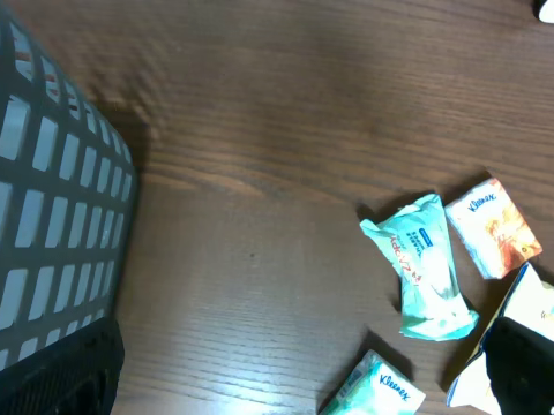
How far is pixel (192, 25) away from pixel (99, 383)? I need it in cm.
35.7

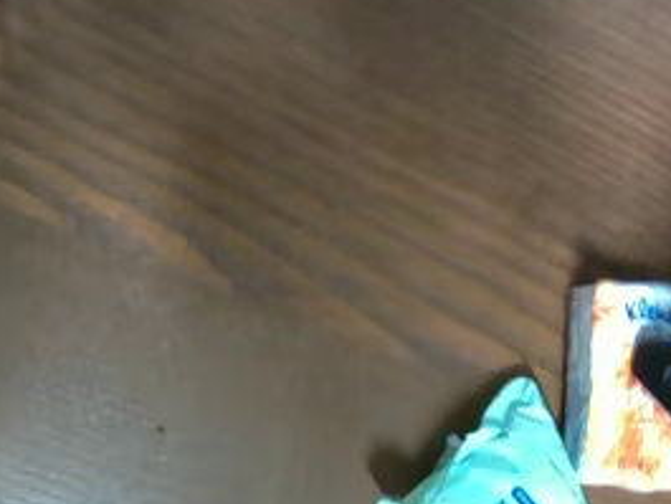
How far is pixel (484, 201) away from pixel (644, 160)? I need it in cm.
7.2

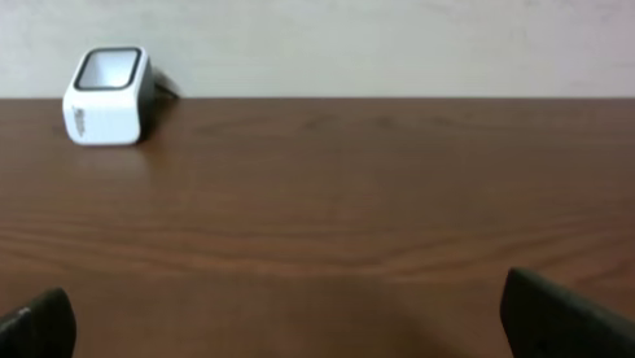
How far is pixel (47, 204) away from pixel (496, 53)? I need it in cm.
56.4

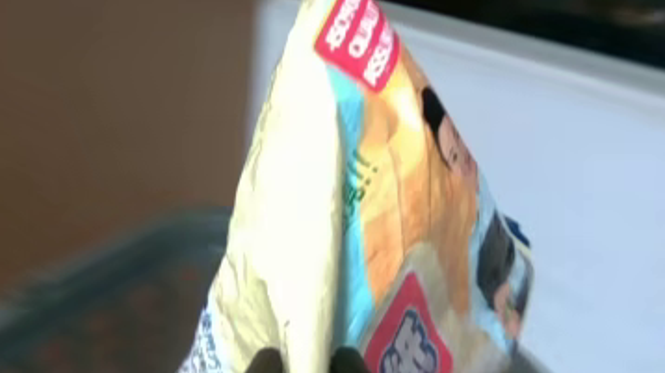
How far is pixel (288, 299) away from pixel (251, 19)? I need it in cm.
66.2

